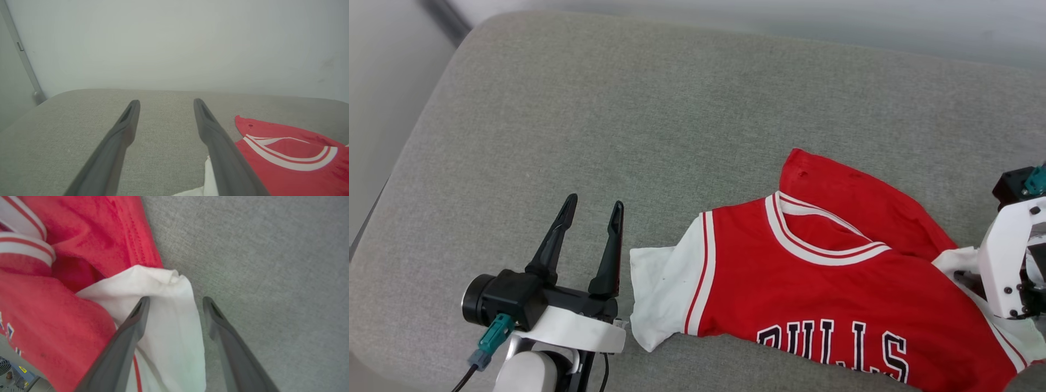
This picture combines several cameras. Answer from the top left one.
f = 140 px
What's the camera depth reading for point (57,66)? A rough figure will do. Approximately 0.58 m
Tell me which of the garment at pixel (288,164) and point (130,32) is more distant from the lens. Point (130,32)
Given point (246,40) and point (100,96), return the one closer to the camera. Point (100,96)
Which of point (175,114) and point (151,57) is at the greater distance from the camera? Point (151,57)
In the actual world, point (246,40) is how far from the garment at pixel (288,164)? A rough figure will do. Approximately 0.49 m
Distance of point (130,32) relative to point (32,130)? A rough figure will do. Approximately 0.43 m
